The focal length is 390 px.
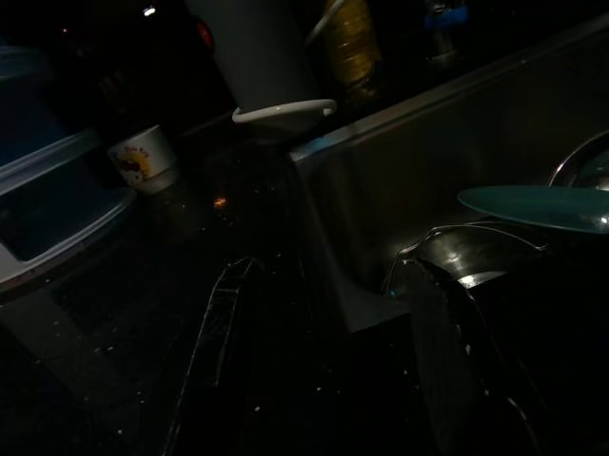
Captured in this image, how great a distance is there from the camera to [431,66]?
1.708 ft

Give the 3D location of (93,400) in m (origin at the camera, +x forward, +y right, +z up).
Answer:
(0.186, -0.103, -0.084)

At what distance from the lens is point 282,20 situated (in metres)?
0.445

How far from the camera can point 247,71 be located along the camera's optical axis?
17.87 inches

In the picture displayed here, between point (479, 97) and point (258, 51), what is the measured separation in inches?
11.05

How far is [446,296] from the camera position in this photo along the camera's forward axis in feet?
0.265

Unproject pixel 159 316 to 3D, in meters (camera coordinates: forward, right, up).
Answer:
(0.235, -0.090, -0.054)

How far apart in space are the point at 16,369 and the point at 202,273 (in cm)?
13.0

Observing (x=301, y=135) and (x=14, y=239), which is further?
(x=301, y=135)

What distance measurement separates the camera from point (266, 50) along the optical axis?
0.444m

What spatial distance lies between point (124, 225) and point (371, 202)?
30.2 centimetres

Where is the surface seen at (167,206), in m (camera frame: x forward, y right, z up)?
(0.447, -0.161, 0.024)

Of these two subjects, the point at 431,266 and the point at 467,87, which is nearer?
the point at 431,266

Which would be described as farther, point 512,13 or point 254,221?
point 512,13

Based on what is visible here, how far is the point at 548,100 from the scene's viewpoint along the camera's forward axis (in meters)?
0.492

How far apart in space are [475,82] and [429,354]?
49.7cm

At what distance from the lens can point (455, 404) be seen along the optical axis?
7.2 centimetres

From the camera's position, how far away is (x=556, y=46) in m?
0.483

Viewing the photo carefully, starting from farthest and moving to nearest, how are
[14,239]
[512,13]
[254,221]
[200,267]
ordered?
[512,13] → [14,239] → [254,221] → [200,267]

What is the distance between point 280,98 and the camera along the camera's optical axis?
0.468 m

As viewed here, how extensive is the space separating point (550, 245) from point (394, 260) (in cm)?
22.5

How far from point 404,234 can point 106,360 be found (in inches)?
15.78

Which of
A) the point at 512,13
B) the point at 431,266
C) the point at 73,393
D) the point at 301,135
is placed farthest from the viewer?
the point at 512,13
